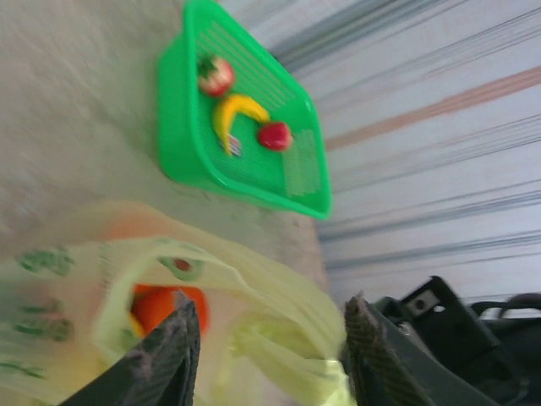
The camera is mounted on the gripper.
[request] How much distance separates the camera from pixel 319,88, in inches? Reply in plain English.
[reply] 32.5 inches from the camera.
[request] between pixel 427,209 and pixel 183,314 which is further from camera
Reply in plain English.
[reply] Farther: pixel 427,209
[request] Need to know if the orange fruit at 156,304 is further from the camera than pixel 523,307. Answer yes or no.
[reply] Yes
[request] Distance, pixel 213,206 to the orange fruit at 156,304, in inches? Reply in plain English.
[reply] My estimate is 8.0 inches.
